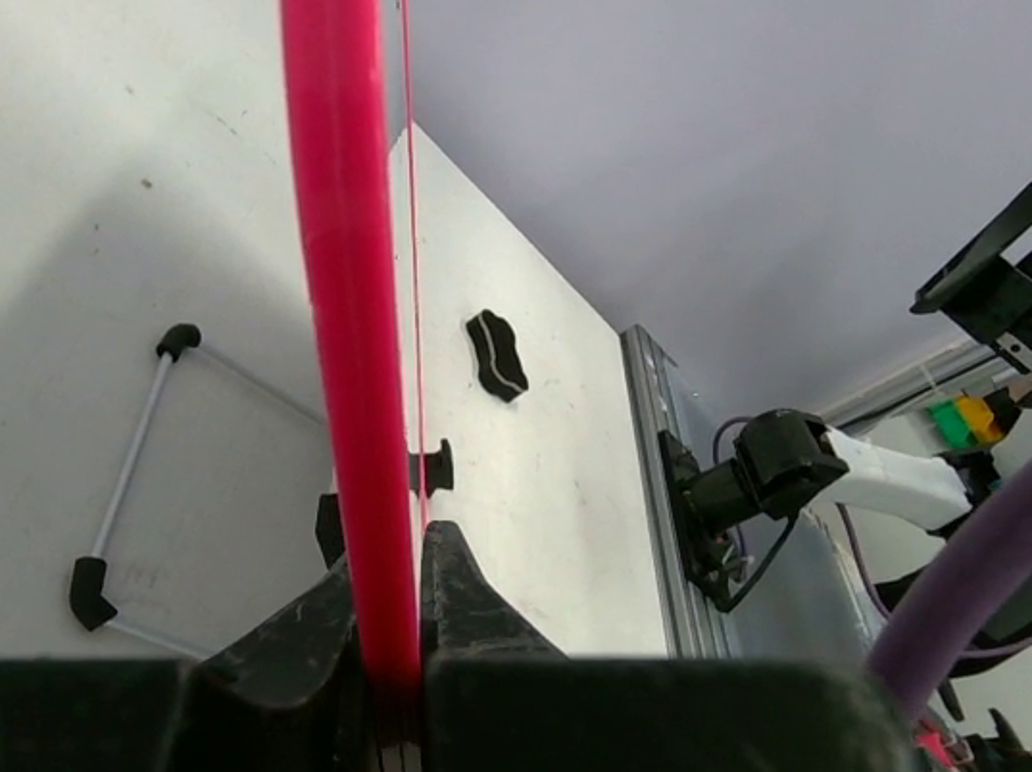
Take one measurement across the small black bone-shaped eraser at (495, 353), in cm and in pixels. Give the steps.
Real size: about 7.6 cm
Opposite edges: (483, 310), (509, 400)
Size in the image = sqrt((509 - 483)^2 + (400 - 310)^2) = 94 px
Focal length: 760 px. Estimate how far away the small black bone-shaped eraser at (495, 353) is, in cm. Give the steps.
Depth = focal length * real size / size in the image = 760 * 7.6 / 94 = 61.4 cm
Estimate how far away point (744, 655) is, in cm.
69.9
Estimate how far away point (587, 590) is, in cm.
53.5
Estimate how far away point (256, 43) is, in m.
0.578
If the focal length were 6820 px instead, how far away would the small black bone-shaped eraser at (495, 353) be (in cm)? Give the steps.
Depth = focal length * real size / size in the image = 6820 * 7.6 / 94 = 551.4 cm
